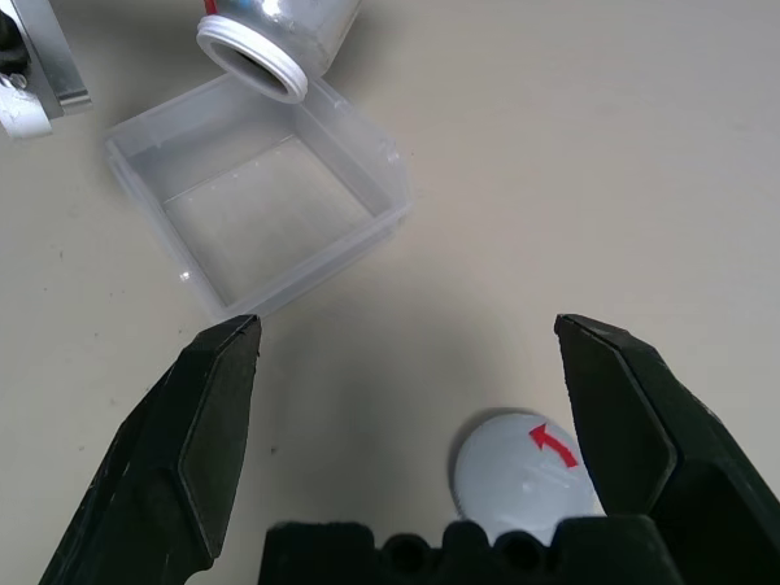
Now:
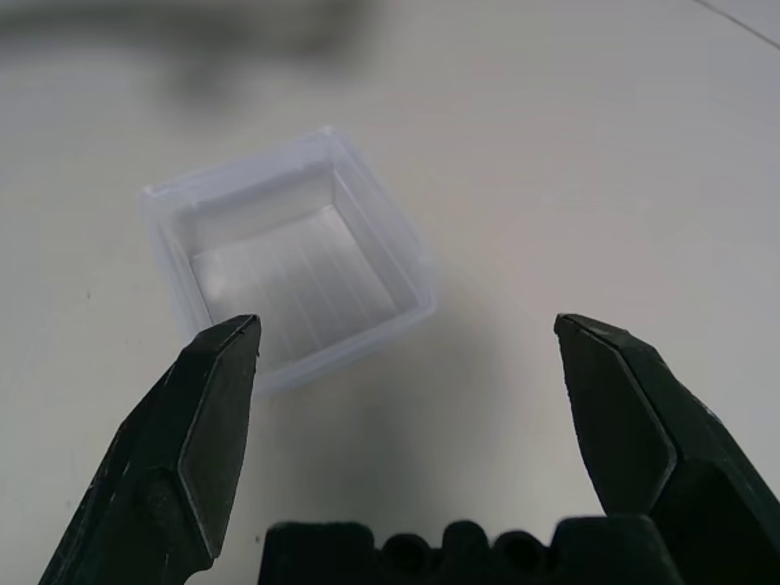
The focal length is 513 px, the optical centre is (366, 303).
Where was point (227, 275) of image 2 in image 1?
[203, 216]
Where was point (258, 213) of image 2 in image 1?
[226, 149]
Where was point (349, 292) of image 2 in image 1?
[330, 216]
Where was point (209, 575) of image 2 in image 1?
hidden
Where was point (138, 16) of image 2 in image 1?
out of view
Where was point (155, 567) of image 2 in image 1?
on the gripper
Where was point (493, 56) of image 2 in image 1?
out of view
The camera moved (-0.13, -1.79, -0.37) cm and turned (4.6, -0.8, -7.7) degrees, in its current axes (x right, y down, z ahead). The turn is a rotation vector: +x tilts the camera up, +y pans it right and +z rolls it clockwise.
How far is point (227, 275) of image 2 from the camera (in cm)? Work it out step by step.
Match in image 1: (203, 216)
Lens distortion: small
Corrected for the turn = (203, 216) rotated by (-4.6, 0.8, 7.7) degrees = (223, 238)
Parallax in y = 238 - 275 = -37 px
Pixels from centre = 238 - 303 = -65 px
Depth = (focal length · move down - pixels from centre · move ahead) / parallax = (513 · (-1.79) - (-65) · (-0.37)) / (-37) = (-918.27 - 24.05) / (-37) = -942.32 / (-37) = 25.5 cm
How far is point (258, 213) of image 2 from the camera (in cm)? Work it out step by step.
Match in image 1: (226, 149)
Lens distortion: small
Corrected for the turn = (226, 149) rotated by (-4.6, 0.8, 7.7) degrees = (255, 177)
Parallax in y = 177 - 213 = -36 px
Pixels from centre = 177 - 303 = -126 px
Depth = (focal length · move down - pixels from centre · move ahead) / parallax = (513 · (-1.79) - (-126) · (-0.37)) / (-36) = (-918.27 - 46.62) / (-36) = -964.89 / (-36) = 26.8 cm
